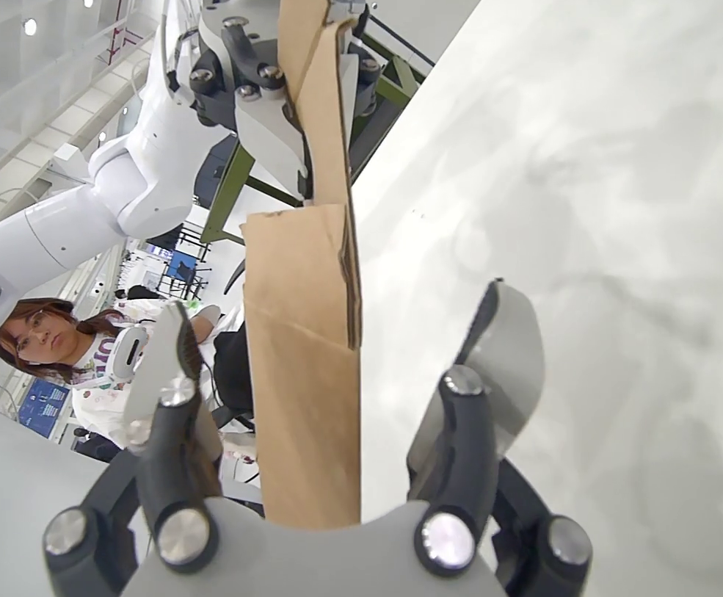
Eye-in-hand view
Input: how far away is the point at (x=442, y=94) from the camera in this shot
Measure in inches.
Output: 17.0 inches
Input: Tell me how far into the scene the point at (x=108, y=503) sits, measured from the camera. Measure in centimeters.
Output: 7.2 centimeters
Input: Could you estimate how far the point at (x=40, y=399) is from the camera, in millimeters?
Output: 3511 millimeters
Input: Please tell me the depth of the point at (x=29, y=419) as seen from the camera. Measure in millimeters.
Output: 3411 millimeters
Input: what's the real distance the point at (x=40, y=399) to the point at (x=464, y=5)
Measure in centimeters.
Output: 498.7 centimeters
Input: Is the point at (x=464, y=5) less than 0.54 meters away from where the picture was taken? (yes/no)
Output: no
